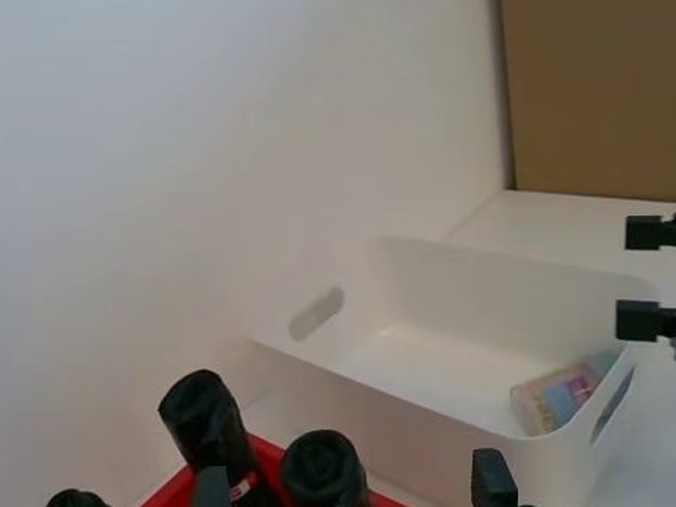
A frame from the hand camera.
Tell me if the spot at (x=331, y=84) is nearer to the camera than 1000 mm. Yes.
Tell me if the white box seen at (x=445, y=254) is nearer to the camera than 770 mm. Yes.
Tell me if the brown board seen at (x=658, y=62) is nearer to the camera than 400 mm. No.
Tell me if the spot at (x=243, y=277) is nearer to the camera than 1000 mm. Yes.
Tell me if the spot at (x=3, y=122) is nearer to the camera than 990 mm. Yes.
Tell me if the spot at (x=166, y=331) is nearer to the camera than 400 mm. No.
